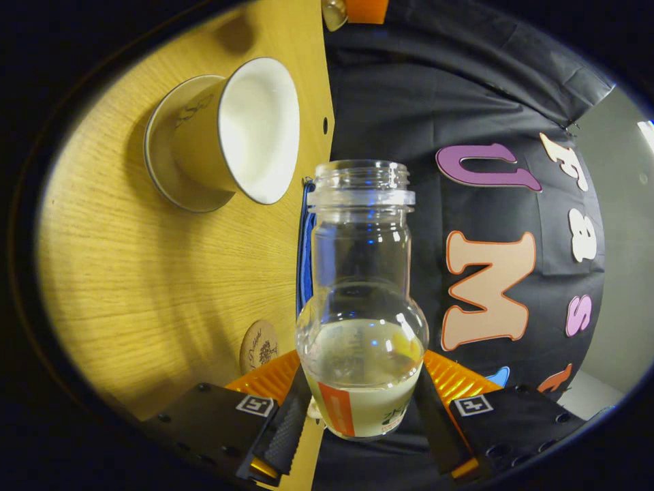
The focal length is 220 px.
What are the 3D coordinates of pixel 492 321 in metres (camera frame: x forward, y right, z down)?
(0.441, 0.454, 0.244)

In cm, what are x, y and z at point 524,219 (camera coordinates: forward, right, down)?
(46.4, 60.7, -10.0)

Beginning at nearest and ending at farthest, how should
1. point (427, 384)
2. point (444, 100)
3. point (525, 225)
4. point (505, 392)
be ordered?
point (505, 392) < point (427, 384) < point (525, 225) < point (444, 100)

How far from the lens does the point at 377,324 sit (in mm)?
79

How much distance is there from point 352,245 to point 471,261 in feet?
1.801

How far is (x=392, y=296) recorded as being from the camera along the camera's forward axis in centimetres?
8.2

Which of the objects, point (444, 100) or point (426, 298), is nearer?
point (426, 298)

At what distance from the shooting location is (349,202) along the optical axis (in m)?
0.078

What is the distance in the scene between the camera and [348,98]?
650 millimetres

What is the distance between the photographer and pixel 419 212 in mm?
542

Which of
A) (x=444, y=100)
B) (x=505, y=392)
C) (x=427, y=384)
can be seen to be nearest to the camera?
(x=505, y=392)

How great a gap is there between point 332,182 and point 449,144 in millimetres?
700

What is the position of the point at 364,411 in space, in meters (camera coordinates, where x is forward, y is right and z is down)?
(0.077, 0.013, 0.093)

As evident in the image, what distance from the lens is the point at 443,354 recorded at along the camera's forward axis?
18.29 inches

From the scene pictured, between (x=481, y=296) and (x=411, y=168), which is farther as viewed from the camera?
(x=411, y=168)

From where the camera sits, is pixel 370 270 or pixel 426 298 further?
pixel 426 298

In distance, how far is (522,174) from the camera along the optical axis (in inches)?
18.52

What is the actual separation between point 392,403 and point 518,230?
26.89 inches

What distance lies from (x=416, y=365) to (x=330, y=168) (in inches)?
4.11

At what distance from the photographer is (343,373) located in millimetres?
77

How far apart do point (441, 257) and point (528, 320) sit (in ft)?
1.295

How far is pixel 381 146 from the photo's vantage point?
59.8cm

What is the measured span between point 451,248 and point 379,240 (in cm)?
52.2
